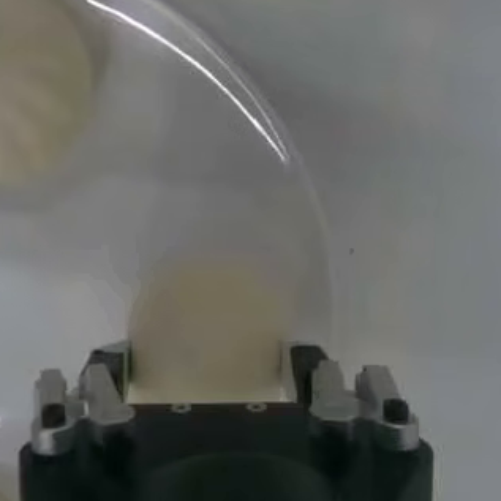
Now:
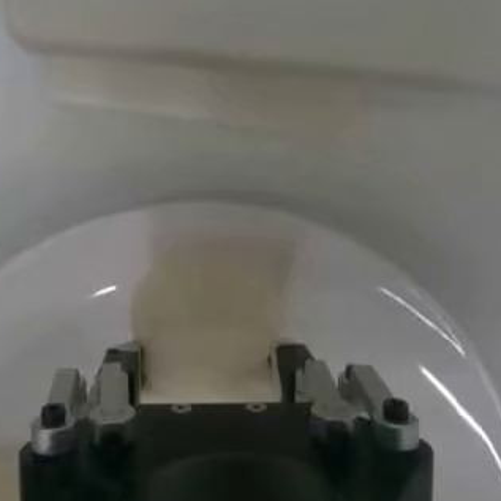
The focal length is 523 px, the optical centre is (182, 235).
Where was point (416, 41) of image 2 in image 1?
out of view
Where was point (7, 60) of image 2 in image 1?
out of view
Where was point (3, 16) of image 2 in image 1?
out of view
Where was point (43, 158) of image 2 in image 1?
out of view
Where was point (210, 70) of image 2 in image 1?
out of view
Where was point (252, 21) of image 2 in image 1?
out of view
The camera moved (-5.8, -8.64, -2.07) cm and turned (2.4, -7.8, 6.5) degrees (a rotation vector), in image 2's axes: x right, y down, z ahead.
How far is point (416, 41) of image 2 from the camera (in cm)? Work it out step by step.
Same point in image 1: out of view, so can't triangulate
Depth ≈ 26.9 cm
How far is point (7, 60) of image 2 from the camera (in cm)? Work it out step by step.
Same point in image 1: out of view, so can't triangulate
Depth ≈ 25.7 cm
